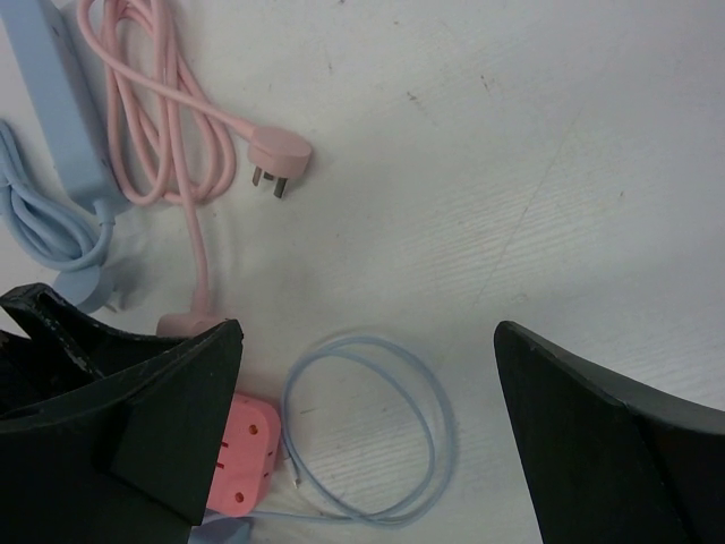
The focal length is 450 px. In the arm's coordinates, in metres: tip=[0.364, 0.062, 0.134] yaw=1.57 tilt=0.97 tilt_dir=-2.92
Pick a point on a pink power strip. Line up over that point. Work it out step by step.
Pink power strip: pixel (250, 442)
Spot straight below the gripper: (431, 321)
Gap right in the picture ≈ -0.095 m
Gap up in the picture ≈ -0.068 m
Picture right, in the arm's axes = (cos(yaw), sin(yaw)) = (cos(1.57), sin(1.57)) = (0.001, 1.000)
Picture up, in the arm's axes = (-sin(yaw), cos(yaw)) = (-1.000, 0.001)
Move = gap right * picture right + gap up * picture up = -0.095 * (0.001, 1.000) + (-0.068) * (-1.000, 0.001) = (0.068, -0.095) m
Goal = tip + move = (0.364, 0.062) + (0.068, -0.095) = (0.432, -0.033) m
Length of the move = sqrt(0.068^2 + (-0.095)^2) = 0.117 m
Lined up to begin with (within 0.02 m)? 0.117 >= 0.02, so no
